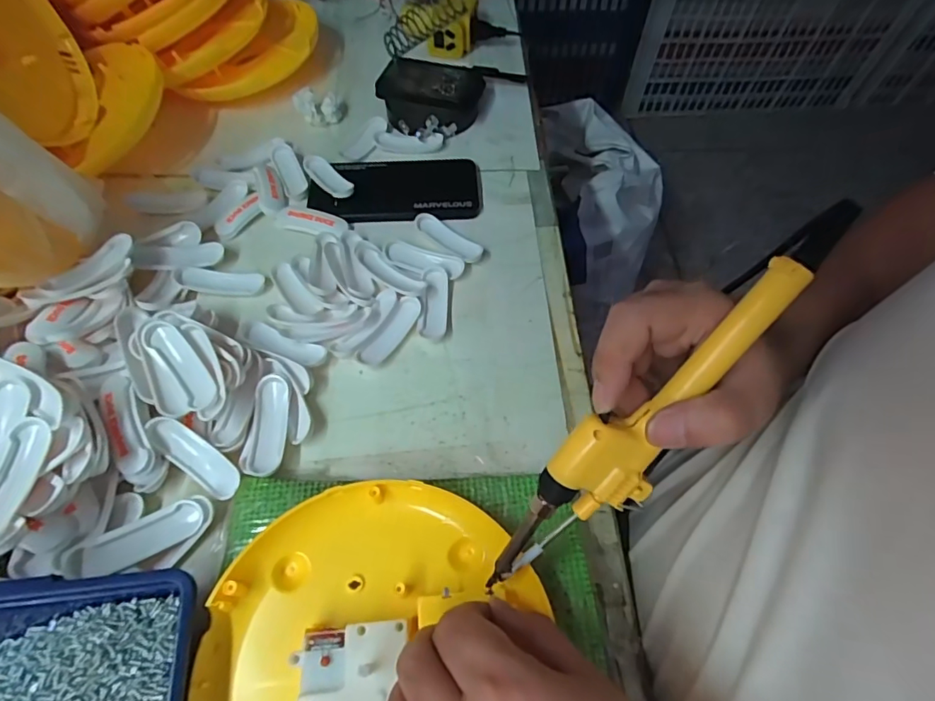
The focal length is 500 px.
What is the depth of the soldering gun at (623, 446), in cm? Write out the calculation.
Endpoints: (854, 202), (489, 589)
Real size ≈ 25.1 cm
Apparent size = √((854 − 489)² + (589 − 202)²) = 532 px
Distance from the camera = focal length × real size / apparent size = 500 × 25.1 / 532 = 23.6 cm
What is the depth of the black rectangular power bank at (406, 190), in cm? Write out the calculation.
Endpoints: (307, 195), (482, 189)
Real size ≈ 16.8 cm
Apparent size = √((482 − 307)² + (195 − 189)²) = 175 px
Distance from the camera = focal length × real size / apparent size = 500 × 16.8 / 175 = 48.0 cm
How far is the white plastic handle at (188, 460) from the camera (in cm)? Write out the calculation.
Endpoints: (150, 420), (236, 492)
Real size ≈ 7.5 cm
Apparent size = √((236 − 150)² + (492 − 420)²) = 112 px
Distance from the camera = focal length × real size / apparent size = 500 × 7.5 / 112 = 33.5 cm
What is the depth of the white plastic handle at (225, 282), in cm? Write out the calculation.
Endpoints: (174, 277), (265, 285)
Real size ≈ 7.7 cm
Apparent size = √((265 − 174)² + (285 − 277)²) = 91 px
Distance from the camera = focal length × real size / apparent size = 500 × 7.7 / 91 = 42.3 cm
